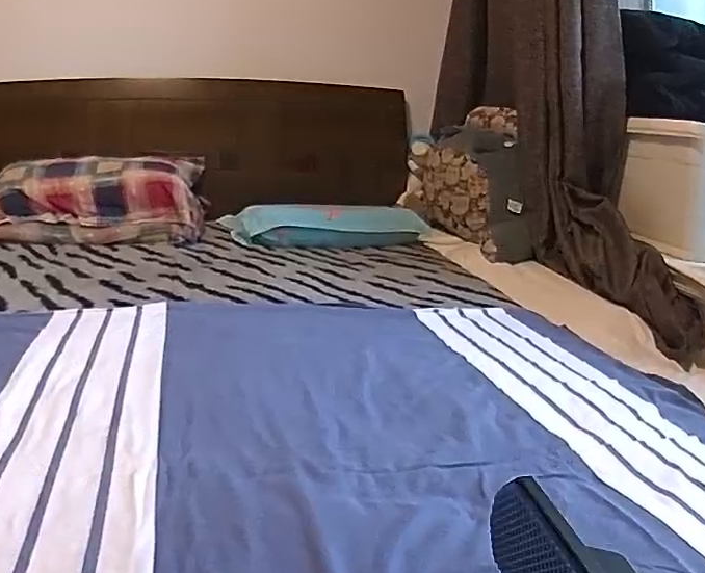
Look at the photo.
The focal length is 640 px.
Q1. How far is the surface at x=452, y=386 from me, looking through this camera?
A1. 2.8 ft.

Q2. Out of the surface at x=425, y=310 and the surface at x=390, y=80, which one is the farther away?
A2. The surface at x=390, y=80.

Q3. Tell me the distance between the camera and the surface at x=392, y=98.
A3. 7.1 ft.

Q4. depth of the surface at x=100, y=14
A4. 6.3 ft.

Q5. Calculate the distance from the surface at x=392, y=98 to the surface at x=452, y=386.
A5. 5.1 ft.

Q6. Does the gap between the lens and the surface at x=343, y=187 exceed 4 ft?
A6. Yep.

Q7. Can you tell how far the surface at x=137, y=151 is from the camera?
A7. 6.5 ft.

